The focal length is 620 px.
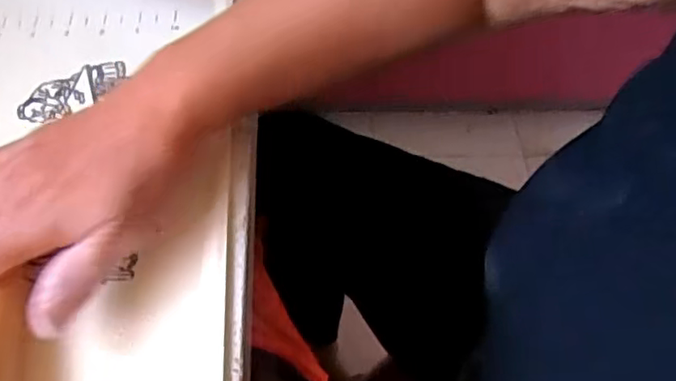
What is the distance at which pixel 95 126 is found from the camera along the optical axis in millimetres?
276

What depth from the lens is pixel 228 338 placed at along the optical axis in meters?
0.293

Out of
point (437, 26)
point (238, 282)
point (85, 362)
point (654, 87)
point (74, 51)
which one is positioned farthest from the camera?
point (74, 51)

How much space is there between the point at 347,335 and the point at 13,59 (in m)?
0.807

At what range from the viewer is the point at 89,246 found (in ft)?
0.873

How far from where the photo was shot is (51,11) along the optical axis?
0.386m

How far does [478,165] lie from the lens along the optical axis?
134.4 cm

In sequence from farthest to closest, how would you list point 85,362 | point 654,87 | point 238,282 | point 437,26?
point 437,26, point 238,282, point 85,362, point 654,87

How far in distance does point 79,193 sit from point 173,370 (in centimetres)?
9.1

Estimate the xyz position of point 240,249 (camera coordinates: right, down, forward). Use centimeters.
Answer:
(-5.1, 3.0, 31.3)

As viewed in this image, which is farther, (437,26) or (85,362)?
(437,26)

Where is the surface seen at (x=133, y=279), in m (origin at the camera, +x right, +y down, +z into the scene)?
(-0.102, 0.044, 0.300)

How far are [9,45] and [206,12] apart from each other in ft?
0.438

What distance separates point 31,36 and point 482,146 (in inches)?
44.69

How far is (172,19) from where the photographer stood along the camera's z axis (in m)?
0.393

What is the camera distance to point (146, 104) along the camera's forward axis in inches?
10.95

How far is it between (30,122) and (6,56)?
0.219 ft

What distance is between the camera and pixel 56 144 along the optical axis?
0.277 metres

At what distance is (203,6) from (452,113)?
3.604 ft

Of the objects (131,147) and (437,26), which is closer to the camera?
(131,147)

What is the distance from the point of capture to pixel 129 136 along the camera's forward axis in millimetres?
271

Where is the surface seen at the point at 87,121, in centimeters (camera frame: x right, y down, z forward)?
(-12.1, -3.3, 28.3)
